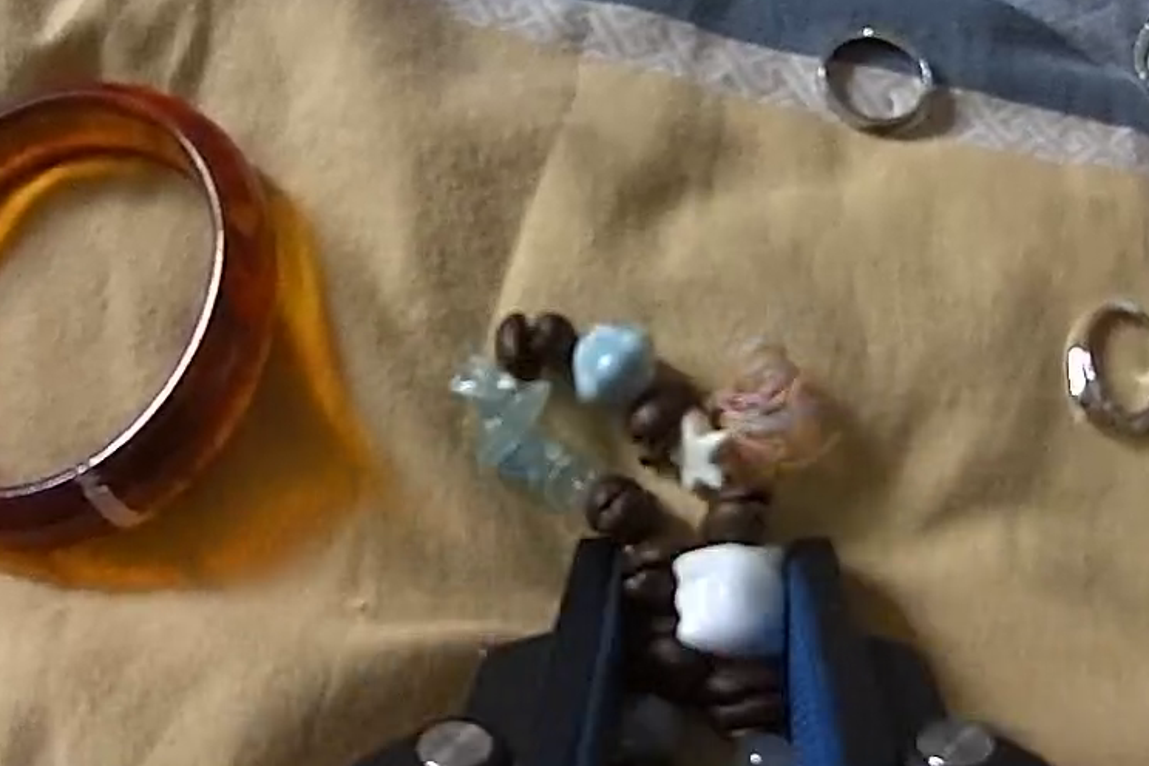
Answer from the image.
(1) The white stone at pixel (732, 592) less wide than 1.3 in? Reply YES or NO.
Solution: YES
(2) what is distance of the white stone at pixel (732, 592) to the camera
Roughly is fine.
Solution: From where the picture was taken, the white stone at pixel (732, 592) is about 0.11 m away.
